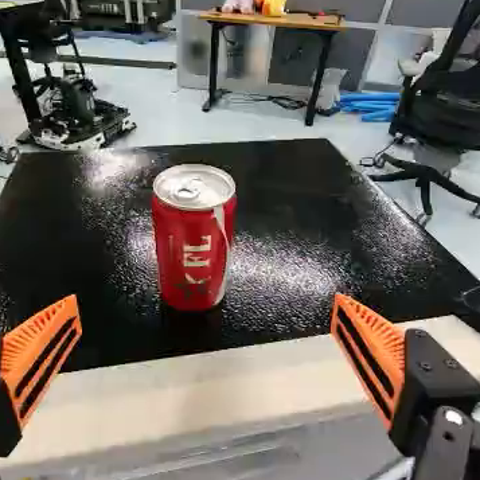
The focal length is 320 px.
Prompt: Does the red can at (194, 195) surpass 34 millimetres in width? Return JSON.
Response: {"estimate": true}

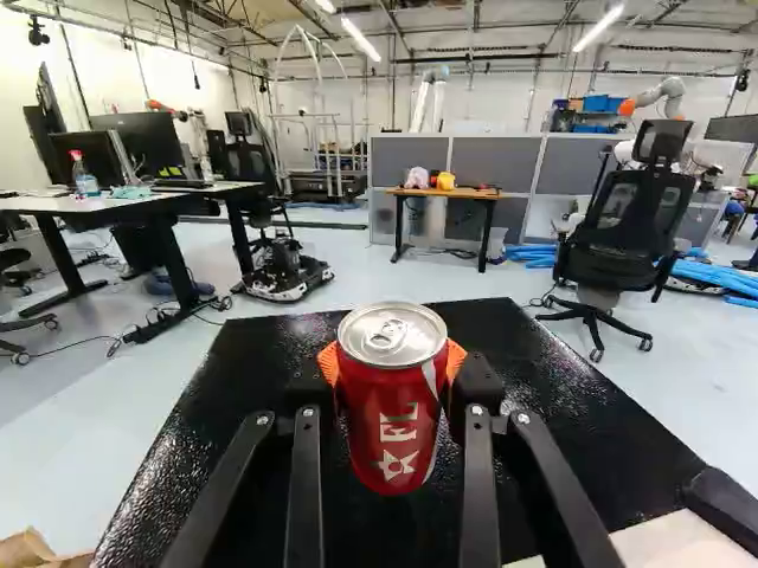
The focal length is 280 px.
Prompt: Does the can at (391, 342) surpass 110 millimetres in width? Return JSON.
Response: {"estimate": false}

